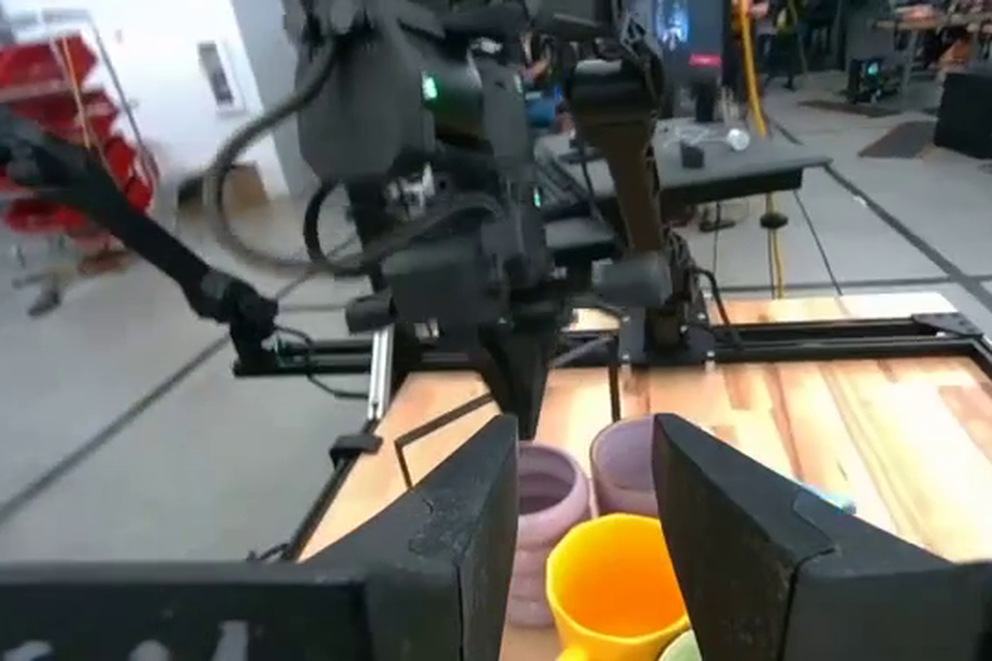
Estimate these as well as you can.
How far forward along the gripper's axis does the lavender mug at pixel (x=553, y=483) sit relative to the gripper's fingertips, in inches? 10.2 inches.
